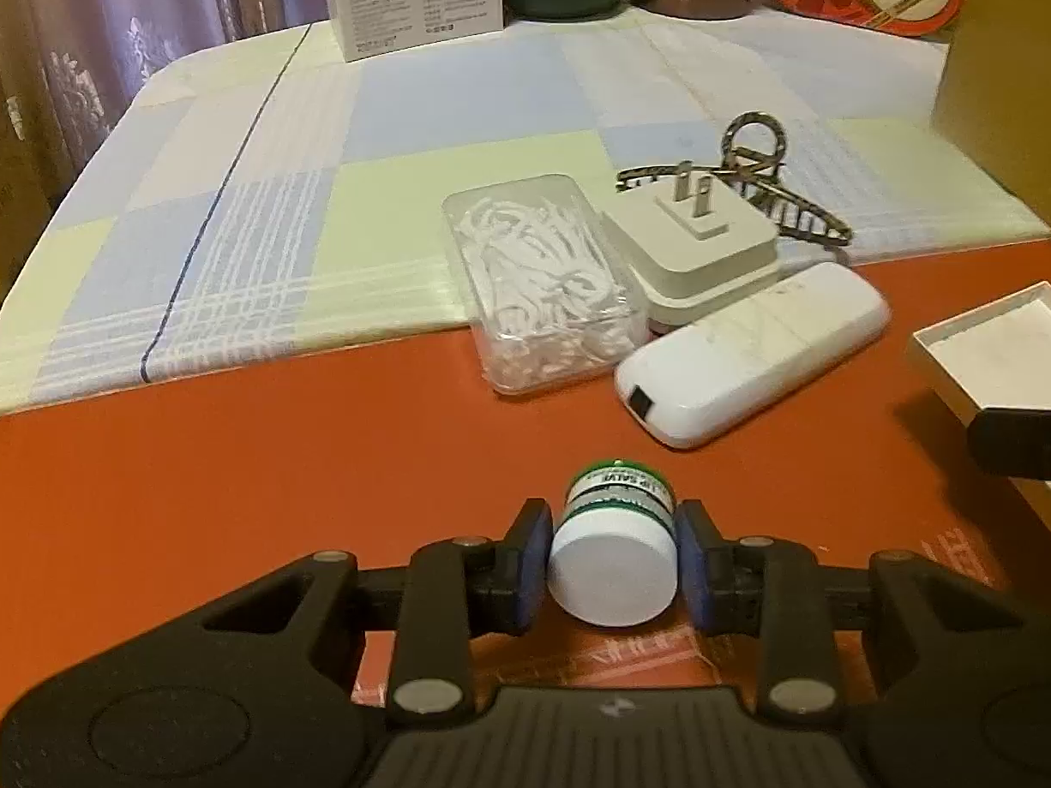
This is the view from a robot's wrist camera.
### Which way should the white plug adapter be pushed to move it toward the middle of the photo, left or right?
left

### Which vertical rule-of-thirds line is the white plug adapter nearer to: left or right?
right

